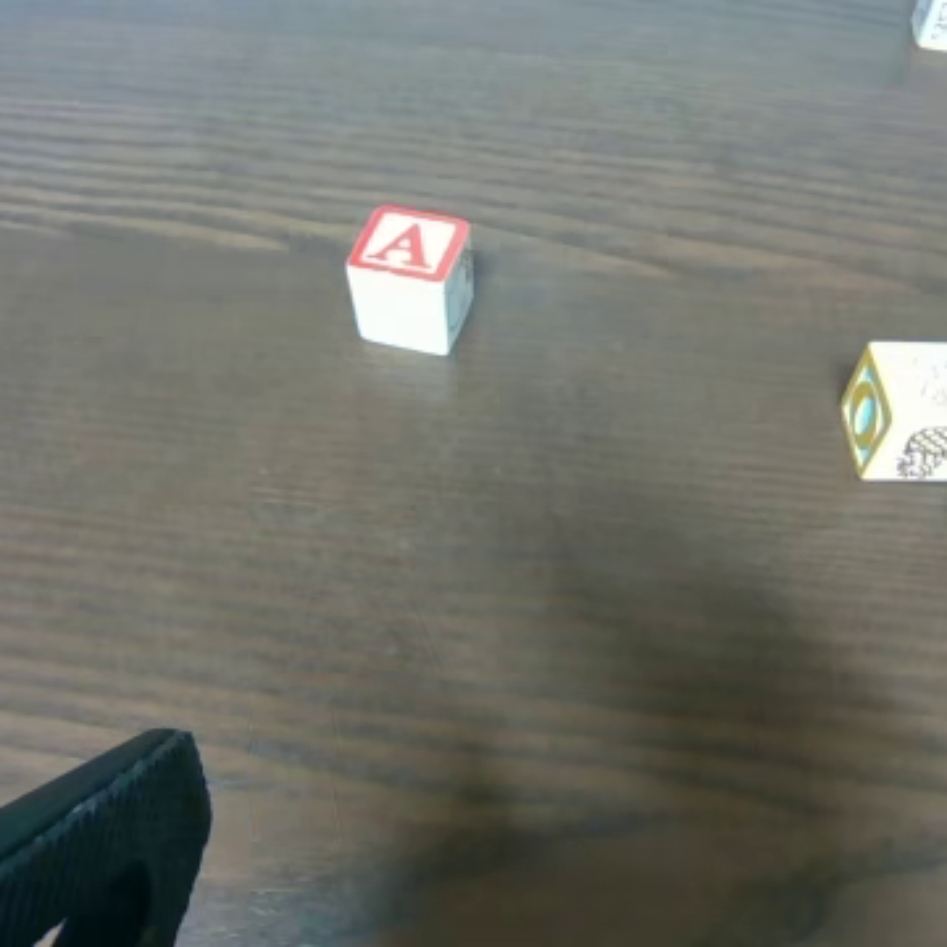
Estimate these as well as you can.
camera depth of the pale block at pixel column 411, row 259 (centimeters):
25
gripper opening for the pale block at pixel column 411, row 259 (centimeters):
4
